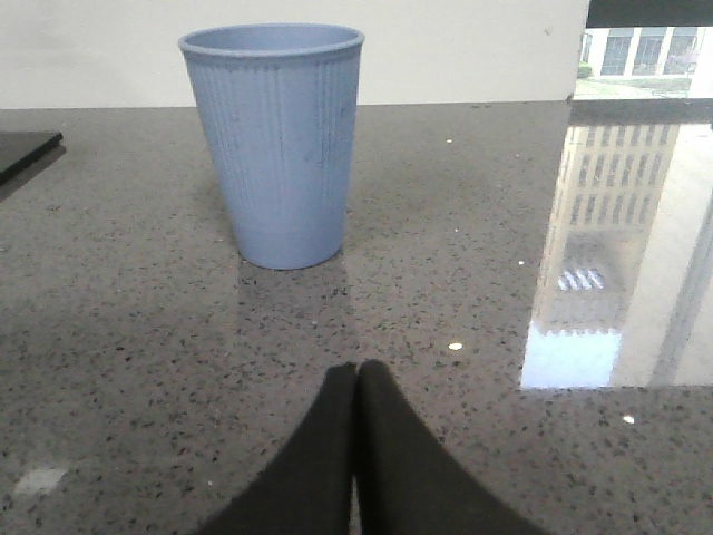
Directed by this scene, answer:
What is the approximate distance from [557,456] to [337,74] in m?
0.166

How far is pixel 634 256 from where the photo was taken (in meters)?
0.288

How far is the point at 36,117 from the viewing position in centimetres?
51.8

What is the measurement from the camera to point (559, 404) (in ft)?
0.647

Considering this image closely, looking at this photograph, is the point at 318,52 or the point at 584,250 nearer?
the point at 318,52

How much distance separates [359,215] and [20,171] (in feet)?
0.851

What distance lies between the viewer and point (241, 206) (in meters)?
0.259

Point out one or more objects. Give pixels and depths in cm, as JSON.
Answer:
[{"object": "grey speckled counter", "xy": [468, 313], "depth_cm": 24.4}, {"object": "light blue ribbed plastic cup", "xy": [276, 138], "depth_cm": 23.2}]

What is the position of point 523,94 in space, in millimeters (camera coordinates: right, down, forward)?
(165, -164, 556)

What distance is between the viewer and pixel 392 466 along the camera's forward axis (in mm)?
76

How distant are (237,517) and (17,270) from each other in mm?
271

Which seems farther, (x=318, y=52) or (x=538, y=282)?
(x=538, y=282)

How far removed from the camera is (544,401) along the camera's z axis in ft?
0.651

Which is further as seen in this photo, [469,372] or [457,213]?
[457,213]

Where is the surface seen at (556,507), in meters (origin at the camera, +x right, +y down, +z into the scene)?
(0.057, 0.074, 0.162)

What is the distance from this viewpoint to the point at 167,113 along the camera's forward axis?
528mm

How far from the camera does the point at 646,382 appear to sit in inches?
8.14

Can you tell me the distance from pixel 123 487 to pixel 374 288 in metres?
0.135
